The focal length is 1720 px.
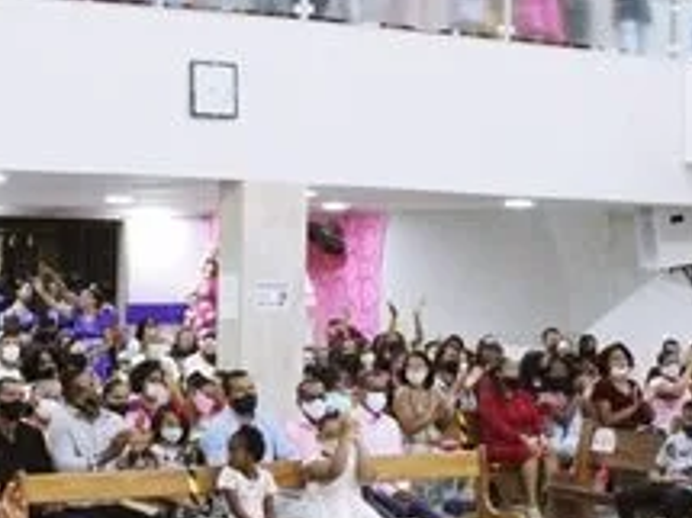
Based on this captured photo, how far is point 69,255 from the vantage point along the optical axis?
23.8 metres

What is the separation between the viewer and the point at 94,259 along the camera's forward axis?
939 inches

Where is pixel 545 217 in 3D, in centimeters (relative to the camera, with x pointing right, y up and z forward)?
(230, 49, 2054)

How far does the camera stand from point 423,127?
49.3 feet

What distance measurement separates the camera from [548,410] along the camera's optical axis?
46.7 ft

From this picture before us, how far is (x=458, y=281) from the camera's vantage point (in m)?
22.0

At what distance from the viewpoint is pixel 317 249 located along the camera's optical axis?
24.1 metres

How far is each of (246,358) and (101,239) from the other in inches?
407

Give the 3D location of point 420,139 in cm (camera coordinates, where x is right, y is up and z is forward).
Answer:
(62, 103, 1504)

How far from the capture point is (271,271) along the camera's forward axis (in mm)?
14318

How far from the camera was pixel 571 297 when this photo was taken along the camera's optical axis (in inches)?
793

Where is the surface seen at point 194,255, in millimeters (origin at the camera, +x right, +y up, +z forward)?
(-2123, 46, 24015)

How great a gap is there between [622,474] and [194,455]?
3.86 m

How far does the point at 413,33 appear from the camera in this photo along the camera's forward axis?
49.1 ft

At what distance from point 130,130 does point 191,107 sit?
0.58 metres

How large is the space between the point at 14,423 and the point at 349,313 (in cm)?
1415

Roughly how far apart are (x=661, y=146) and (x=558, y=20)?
167cm
